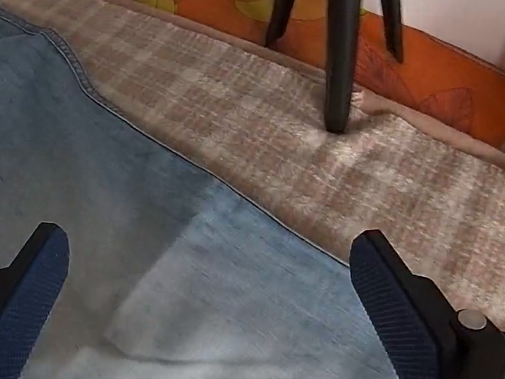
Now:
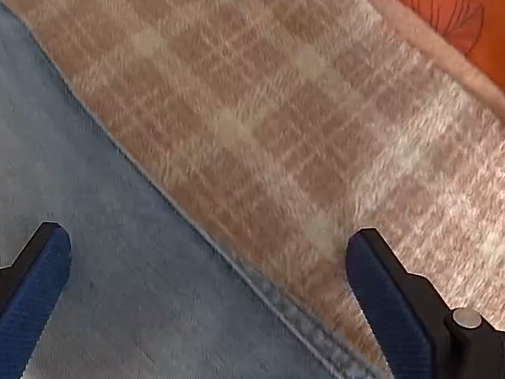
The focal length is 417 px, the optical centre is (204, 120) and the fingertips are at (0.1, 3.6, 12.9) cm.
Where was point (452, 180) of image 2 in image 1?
[486, 215]
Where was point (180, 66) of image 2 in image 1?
[307, 200]
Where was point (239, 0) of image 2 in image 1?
[326, 144]
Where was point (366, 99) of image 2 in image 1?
[423, 186]
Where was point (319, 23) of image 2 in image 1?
[380, 146]
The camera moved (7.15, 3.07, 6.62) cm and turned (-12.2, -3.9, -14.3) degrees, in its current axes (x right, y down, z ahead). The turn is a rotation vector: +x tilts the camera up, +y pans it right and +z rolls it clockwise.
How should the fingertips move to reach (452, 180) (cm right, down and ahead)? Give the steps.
In image 1: (486, 215)
Lens distortion: too large to triangulate
Depth by eye ≈ 12.0 cm
Right of the camera ≈ 8.3 cm
Down from the camera ≈ 2.0 cm
Offset = (right, down, depth) - fingertips = (8.3, 2.0, 12.0) - (0.1, 3.6, 12.9) = (8.2, -1.6, -0.9) cm
Is that point where the fingertips would close? no
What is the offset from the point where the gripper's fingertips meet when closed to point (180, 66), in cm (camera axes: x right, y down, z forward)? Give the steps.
In image 1: (307, 200)
Lens distortion: small
Without the rotation = (307, 200) rotated by (12.2, 3.9, 14.3) degrees = (323, 138)
Disparity in x = 323 - 180 = 143 px
Pixels from centre = 323 - 204 = 119 px
Depth = (focal length · move right - pixels from centre · move ahead) / disparity = (417 · 7.15 - 119 · 6.62) / 143 = (2981.55 - 787.78) / 143 = 2193.77 / 143 = 15.3 cm
Right of the camera = (x - centre x) · depth / focal length = (180 - 204) · 15.3 / 417 = -0.9 cm
Down from the camera = (y - centre y) · depth / focal length = (66 - 120) · 15.3 / 417 = -2.0 cm
Offset = (right, down, depth) - fingertips = (-0.9, -2.0, 15.3) - (0.1, 3.6, 12.9) = (-1.0, -5.6, 2.4) cm
Is that point where the fingertips would close? no
